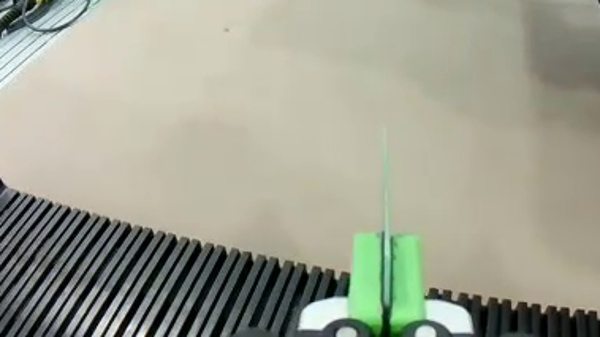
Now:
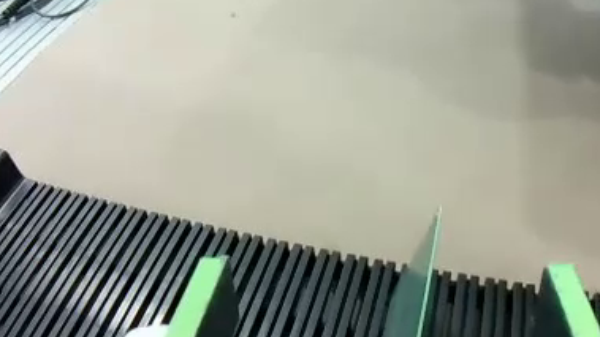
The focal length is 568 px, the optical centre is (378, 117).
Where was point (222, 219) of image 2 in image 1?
[209, 234]
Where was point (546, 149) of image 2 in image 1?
[549, 165]
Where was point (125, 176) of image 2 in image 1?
[111, 188]
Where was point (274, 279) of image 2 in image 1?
[264, 296]
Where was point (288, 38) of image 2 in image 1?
[283, 52]
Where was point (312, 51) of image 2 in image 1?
[307, 65]
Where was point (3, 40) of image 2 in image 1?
out of view
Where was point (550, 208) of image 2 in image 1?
[554, 225]
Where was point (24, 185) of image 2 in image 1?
[5, 195]
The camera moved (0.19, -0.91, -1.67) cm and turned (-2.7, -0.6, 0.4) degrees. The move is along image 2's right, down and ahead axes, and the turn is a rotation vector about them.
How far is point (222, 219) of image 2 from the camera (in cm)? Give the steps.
Same point in image 1: (209, 234)
Lens distortion: too large to triangulate
Estimated depth ≈ 36.0 cm
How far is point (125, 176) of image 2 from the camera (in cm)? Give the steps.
Same point in image 1: (111, 188)
Lens distortion: too large to triangulate
Estimated depth ≈ 38.6 cm
